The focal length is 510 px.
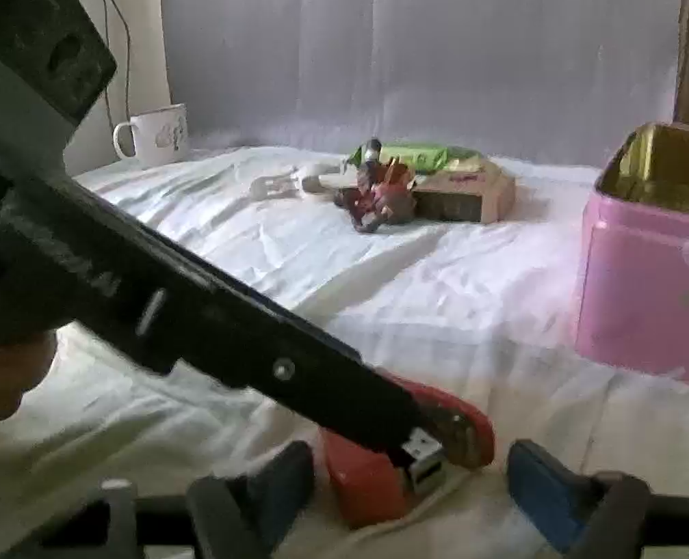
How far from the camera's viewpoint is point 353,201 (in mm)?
362

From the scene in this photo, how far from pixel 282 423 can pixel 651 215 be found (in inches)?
6.06

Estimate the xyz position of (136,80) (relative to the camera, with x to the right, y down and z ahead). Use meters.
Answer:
(-0.389, -0.370, 0.834)

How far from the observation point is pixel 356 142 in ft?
2.10

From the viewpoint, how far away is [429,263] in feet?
0.94

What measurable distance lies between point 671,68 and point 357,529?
504 mm

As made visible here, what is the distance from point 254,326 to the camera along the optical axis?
9.8 centimetres

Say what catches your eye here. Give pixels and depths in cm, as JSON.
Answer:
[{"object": "white clip", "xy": [289, 184], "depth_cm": 45.3}, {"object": "small red figurine", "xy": [378, 201], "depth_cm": 35.4}, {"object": "white cloth", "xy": [336, 286], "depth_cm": 26.0}, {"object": "green packet", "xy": [432, 156], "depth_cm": 44.3}, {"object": "white mug", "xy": [155, 132], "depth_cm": 67.0}, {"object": "brown box", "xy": [466, 194], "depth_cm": 34.7}]

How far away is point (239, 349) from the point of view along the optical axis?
0.320 ft

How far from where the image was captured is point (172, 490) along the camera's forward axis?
0.15 metres

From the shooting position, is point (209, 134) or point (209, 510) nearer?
point (209, 510)

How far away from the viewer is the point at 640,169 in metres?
0.38

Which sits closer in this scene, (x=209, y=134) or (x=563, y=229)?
(x=563, y=229)

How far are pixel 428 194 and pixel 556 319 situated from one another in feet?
0.55

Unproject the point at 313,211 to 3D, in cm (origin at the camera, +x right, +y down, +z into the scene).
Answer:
(-2.5, -5.3, 39.7)

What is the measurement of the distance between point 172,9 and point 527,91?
0.59m

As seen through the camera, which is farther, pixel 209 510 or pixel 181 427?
pixel 181 427

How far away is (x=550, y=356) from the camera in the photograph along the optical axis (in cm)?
19.2
